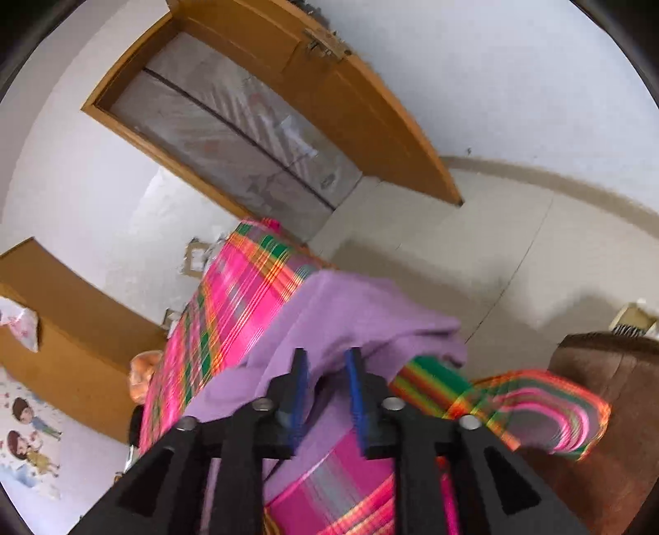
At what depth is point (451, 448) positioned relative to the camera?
6.1 cm

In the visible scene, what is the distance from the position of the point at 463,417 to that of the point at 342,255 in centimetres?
149.9

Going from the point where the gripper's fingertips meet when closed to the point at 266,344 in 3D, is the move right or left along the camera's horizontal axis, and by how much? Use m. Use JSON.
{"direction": "left", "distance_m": 0.052}

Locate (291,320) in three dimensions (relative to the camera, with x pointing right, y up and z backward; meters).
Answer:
(-0.029, -0.026, -0.206)

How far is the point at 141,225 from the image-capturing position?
1214 mm

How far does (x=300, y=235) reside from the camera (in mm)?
1893

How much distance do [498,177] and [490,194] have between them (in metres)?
0.13

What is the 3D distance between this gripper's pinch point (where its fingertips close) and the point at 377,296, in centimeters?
6.6

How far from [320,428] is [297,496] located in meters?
0.05

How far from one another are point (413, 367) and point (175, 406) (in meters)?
0.45

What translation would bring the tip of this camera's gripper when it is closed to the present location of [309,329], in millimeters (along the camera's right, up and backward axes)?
(-13, 7, -50)

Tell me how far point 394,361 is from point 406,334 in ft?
0.06

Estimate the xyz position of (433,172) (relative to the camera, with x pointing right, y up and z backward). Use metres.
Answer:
(0.470, 0.513, -0.957)

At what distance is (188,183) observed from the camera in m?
1.22

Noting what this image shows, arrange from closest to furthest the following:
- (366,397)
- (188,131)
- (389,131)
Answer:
1. (366,397)
2. (389,131)
3. (188,131)

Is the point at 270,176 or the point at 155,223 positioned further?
the point at 270,176

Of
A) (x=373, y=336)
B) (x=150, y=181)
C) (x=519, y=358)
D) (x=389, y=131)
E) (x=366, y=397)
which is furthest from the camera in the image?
(x=150, y=181)

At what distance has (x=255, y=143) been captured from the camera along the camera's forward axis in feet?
4.93

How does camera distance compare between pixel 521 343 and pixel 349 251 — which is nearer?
pixel 521 343

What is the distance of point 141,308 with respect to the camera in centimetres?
141.2

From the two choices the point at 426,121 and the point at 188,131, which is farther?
the point at 188,131

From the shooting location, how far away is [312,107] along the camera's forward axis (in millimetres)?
1224

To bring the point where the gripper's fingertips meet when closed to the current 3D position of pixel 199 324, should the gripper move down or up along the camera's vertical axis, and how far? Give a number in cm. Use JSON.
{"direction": "down", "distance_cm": 4.0}

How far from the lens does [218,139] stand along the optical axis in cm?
139.0

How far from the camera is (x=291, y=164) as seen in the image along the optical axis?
5.460 feet

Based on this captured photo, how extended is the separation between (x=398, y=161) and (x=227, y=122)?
3.860 feet

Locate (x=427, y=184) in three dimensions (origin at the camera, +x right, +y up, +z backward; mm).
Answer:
(505, 523, -1121)
